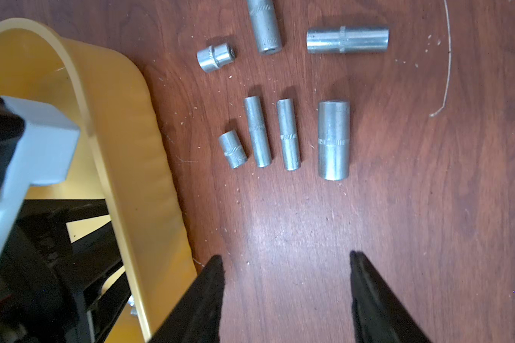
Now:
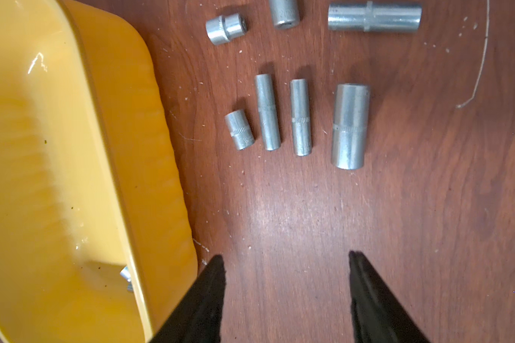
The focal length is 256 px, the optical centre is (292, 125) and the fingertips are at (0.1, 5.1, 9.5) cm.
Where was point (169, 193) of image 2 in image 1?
[168, 213]
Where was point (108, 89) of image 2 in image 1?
[108, 120]
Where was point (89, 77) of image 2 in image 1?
[91, 110]
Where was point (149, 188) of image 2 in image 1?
[149, 210]
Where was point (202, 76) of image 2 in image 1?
[196, 102]
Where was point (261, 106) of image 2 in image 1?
[251, 126]
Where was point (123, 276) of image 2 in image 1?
[129, 303]
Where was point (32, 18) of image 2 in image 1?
[36, 58]
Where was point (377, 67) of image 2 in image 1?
[355, 84]
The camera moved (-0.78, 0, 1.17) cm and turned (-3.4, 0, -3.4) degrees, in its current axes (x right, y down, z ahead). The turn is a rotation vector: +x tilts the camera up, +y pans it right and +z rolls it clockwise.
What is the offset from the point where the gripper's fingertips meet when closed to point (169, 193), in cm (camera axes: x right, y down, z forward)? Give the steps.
Same point in image 1: (168, 213)
Lens distortion: small
Without the rotation = (168, 213) rotated by (3.4, 0, 3.4) degrees = (166, 189)
Parallax in y = 189 − 193 = -4 px, too small to triangulate
Estimated depth ≈ 18.6 cm
Right of the camera ≈ -8.9 cm
Down from the camera ≈ 4.6 cm
Offset = (right, down, depth) − fingertips = (-8.9, 4.6, 18.6) − (0.1, 5.1, 9.5) = (-9.0, -0.5, 9.1) cm
Would the fingertips close on that exact spot? no
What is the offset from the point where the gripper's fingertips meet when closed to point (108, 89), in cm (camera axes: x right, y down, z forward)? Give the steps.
Same point in image 1: (108, 120)
Lens distortion: small
Without the rotation = (108, 120) rotated by (3.4, 0, 3.4) degrees = (108, 94)
Parallax in y = 94 − 89 = 5 px, too small to triangulate
Estimated depth ≈ 14.8 cm
Right of the camera ≈ -10.6 cm
Down from the camera ≈ -1.9 cm
Offset = (right, down, depth) − fingertips = (-10.6, -1.9, 14.8) − (0.1, 5.1, 9.5) = (-10.7, -7.0, 5.3) cm
Would the fingertips close on that exact spot? no
